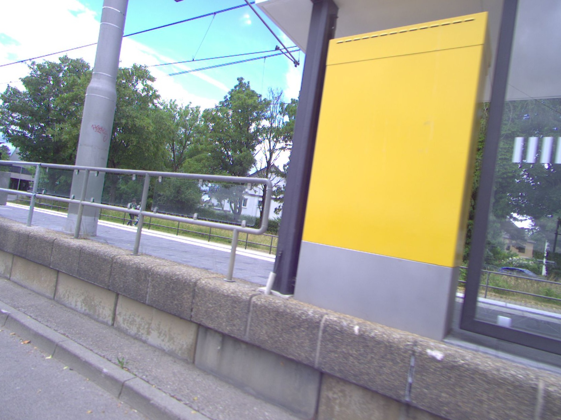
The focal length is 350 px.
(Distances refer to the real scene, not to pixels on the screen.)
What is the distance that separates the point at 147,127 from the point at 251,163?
852 cm

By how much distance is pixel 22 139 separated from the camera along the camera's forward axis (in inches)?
1266

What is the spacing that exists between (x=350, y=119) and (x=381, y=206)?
2.22ft

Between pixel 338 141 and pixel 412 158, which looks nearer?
pixel 412 158

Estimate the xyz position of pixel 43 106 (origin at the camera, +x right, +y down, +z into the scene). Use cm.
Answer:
(-2153, -905, 3289)

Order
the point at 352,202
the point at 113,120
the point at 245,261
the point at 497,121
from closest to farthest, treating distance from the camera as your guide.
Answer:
the point at 497,121 → the point at 352,202 → the point at 245,261 → the point at 113,120

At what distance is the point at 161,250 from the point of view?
469cm

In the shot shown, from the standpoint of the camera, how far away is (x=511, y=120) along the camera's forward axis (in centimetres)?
200

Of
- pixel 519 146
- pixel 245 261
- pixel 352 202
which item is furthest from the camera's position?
pixel 245 261

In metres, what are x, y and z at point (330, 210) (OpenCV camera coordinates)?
(0.38, 0.00, 2.58)

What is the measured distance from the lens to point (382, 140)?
7.94 feet

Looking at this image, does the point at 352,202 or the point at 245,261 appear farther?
the point at 245,261

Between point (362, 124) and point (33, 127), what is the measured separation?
39.1 meters

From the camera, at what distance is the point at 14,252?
470 cm

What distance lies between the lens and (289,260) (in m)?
2.73

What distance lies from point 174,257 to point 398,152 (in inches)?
110

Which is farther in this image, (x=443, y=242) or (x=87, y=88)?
(x=87, y=88)

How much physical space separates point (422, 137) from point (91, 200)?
4021 millimetres

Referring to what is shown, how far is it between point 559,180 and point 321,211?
1759 cm

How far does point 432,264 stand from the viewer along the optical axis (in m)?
2.13

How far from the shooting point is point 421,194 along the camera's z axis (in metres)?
2.22

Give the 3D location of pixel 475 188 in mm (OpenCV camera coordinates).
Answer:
(1337, -141, 2302)

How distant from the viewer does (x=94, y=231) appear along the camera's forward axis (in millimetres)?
4862
